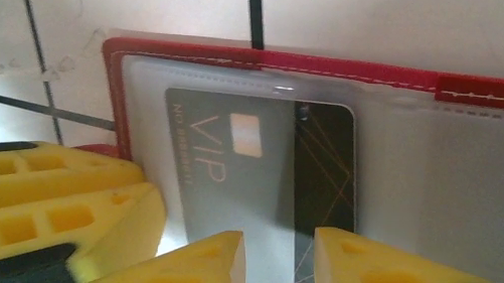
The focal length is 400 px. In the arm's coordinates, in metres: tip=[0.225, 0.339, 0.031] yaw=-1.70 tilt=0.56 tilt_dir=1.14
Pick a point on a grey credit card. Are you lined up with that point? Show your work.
Grey credit card: at (265, 164)
Where the gripper would land: (299, 228)
Gap right in the picture ≈ -0.010 m
Gap up in the picture ≈ 0.016 m
Picture right, in the arm's axes = (cos(yaw), sin(yaw)) = (cos(-1.70), sin(-1.70)) = (-0.129, -0.992)
Picture up, in the arm's axes = (-sin(yaw), cos(yaw)) = (0.992, -0.129)
Move = gap right · picture right + gap up · picture up = -0.010 · (-0.129, -0.992) + 0.016 · (0.992, -0.129) = (0.017, 0.008) m
New position = tip + move = (0.225, 0.339) + (0.017, 0.008) = (0.242, 0.347) m
Length of the move = √(0.017² + 0.008²) = 0.019 m
Lined up (within 0.02 m)? 0.019 < 0.02, so yes
